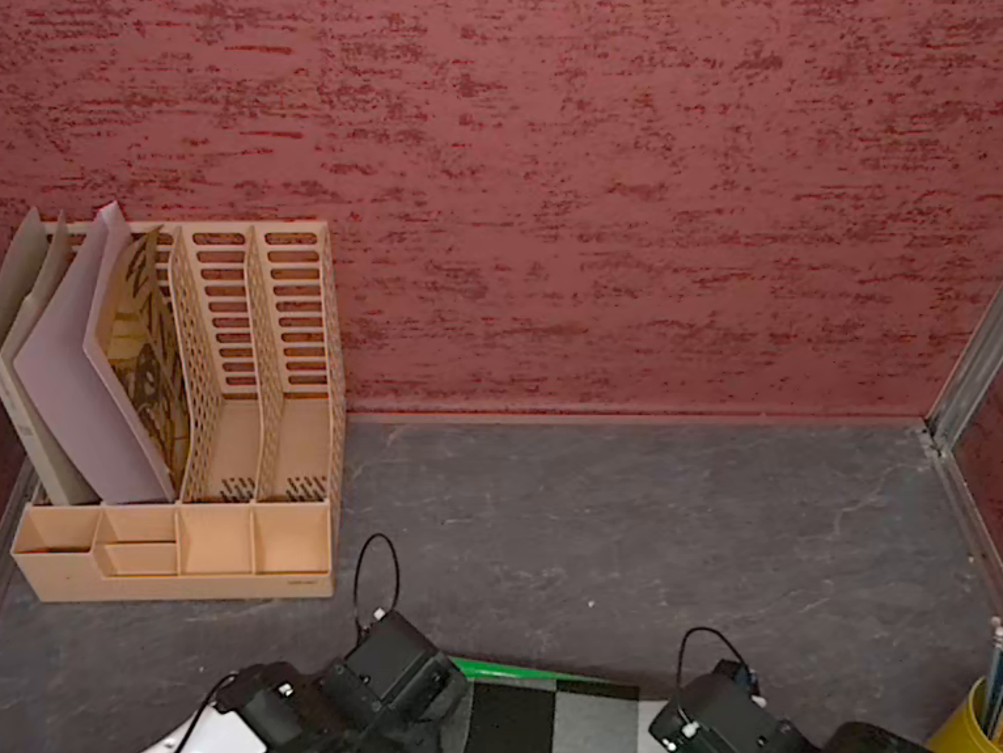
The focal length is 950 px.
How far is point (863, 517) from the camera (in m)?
1.141
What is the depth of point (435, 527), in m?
1.130
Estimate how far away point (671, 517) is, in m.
1.138
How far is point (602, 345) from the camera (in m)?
1.180
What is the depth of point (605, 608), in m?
1.050
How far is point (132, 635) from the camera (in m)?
1.027
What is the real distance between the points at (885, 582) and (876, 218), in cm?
40.4
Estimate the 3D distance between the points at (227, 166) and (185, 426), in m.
0.289
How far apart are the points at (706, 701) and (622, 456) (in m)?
0.626
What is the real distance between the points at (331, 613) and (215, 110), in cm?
53.3
